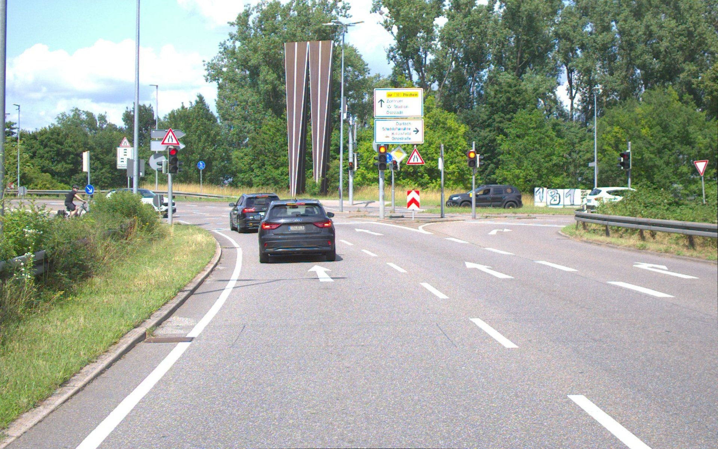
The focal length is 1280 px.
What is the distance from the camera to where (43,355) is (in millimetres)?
10956

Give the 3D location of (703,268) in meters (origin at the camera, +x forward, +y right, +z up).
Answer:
(25.46, 6.89, -0.96)

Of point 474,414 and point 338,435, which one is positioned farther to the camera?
point 474,414

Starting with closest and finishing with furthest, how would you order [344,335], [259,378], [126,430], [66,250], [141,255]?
[126,430]
[259,378]
[344,335]
[66,250]
[141,255]

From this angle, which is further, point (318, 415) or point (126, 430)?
point (318, 415)

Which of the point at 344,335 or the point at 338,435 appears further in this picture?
the point at 344,335

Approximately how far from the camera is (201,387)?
1036 centimetres

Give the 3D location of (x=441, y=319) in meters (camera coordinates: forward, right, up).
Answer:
(15.61, 1.03, -1.21)

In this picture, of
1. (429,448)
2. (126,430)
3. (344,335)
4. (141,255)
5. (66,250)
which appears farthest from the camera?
(141,255)

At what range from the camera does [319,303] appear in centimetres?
1795

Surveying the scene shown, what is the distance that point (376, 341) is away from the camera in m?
13.4

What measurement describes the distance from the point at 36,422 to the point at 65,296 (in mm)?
7430

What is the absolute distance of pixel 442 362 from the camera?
39.0 feet

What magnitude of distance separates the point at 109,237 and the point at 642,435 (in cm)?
1534

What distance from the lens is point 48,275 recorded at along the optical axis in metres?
16.6

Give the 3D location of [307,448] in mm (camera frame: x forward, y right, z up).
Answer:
(7783, -295, -1380)

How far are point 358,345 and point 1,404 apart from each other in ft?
16.9

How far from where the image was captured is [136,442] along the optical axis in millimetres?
7949

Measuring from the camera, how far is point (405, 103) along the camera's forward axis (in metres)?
57.7

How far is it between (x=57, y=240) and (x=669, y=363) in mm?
8820

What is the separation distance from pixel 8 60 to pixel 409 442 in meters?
8.74

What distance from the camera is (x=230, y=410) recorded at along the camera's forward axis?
9135mm

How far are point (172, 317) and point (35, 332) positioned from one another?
3113 millimetres
